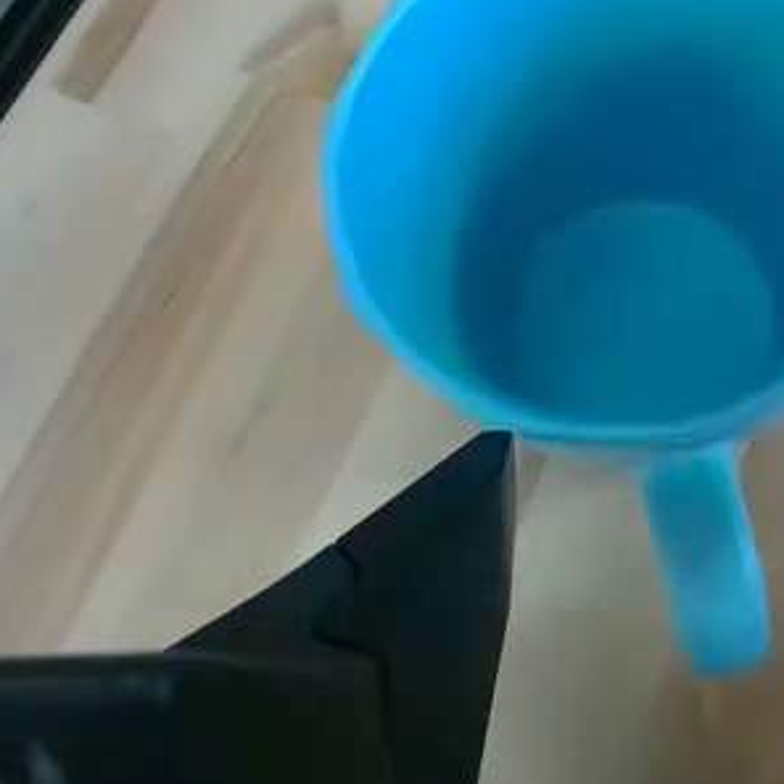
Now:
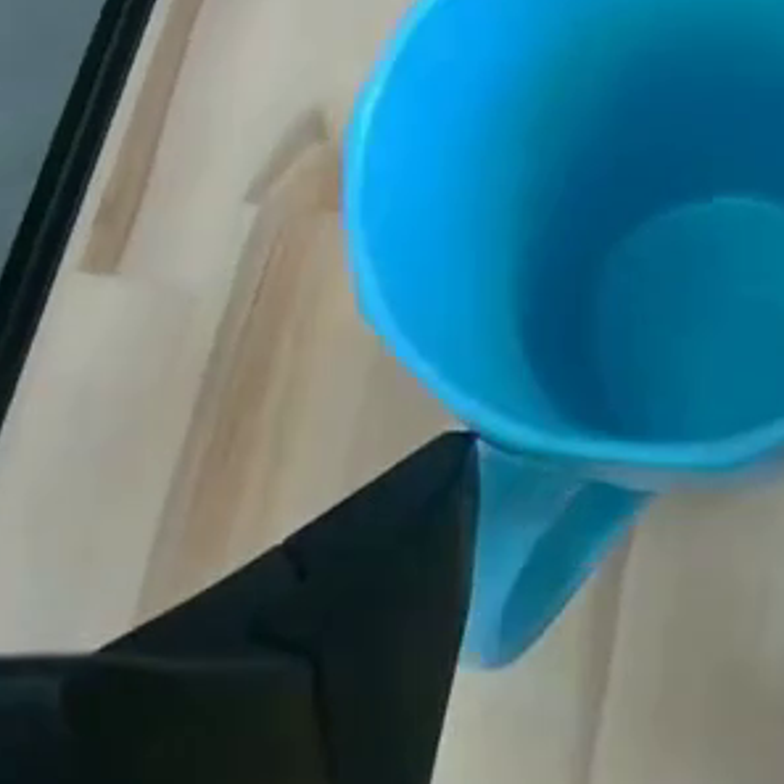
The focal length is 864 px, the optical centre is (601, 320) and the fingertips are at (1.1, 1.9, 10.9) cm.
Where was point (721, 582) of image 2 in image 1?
[612, 529]
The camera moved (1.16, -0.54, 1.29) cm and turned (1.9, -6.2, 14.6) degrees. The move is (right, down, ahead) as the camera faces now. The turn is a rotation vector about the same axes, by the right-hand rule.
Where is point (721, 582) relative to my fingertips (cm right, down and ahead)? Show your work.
In image 1: (612, 529)
Lens distortion: small
With the camera's turn undone = (612, 529) rotated by (-1.9, 6.2, -14.6) degrees = (763, 540)
Disparity in x = 763 − 721 = 42 px
Pixels from centre = 763 − 601 = 162 px
Depth = (focal length × move right − pixels from centre × move ahead) ÷ disparity = (864 × 1.16 − 162 × 1.29) ÷ 42 = (1002.24 − 208.98) ÷ 42 = 793.26 ÷ 42 = 18.9 cm
Right of the camera = (x − centre x) × depth ÷ focal length = (721 − 601) × 18.9 ÷ 864 = 2.6 cm
Down from the camera = (y − centre y) × depth ÷ focal length = (582 − 320) × 18.9 ÷ 864 = 5.7 cm
From the fingertips = (right, down, depth) − fingertips = (2.6, 5.7, 18.9) − (1.1, 1.9, 10.9) = (1.5, 3.8, 8.0) cm
Would closing now pinch that exact spot? no
